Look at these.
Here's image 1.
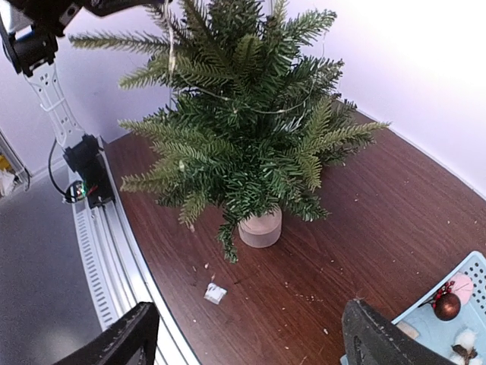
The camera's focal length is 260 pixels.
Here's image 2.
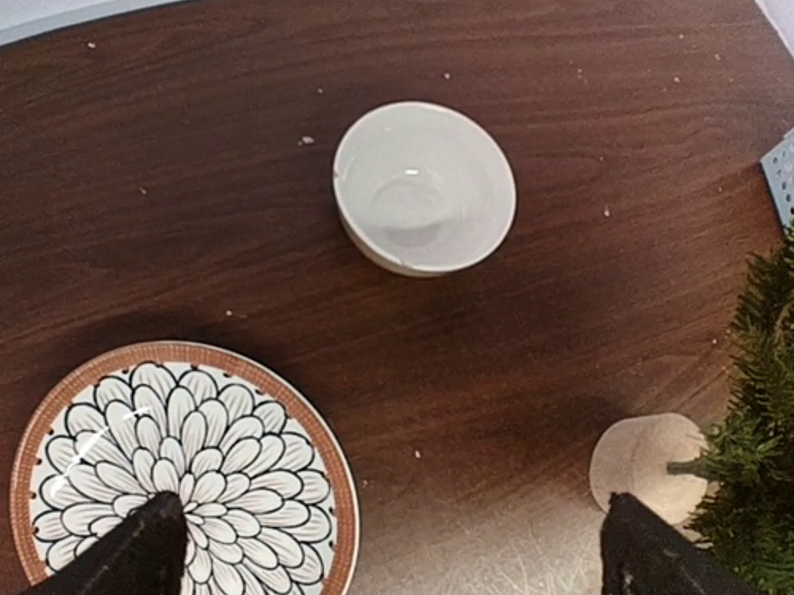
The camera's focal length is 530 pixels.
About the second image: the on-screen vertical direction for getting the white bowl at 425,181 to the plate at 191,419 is down
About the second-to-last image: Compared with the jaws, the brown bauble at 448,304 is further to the right in the image.
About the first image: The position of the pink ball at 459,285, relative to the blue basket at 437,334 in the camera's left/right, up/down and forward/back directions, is 1.5 inches right, 3.1 inches up and 0.4 inches forward.
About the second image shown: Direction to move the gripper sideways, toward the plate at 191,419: left.
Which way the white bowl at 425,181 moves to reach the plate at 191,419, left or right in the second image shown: left.
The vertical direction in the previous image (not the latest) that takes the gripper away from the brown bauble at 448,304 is up.
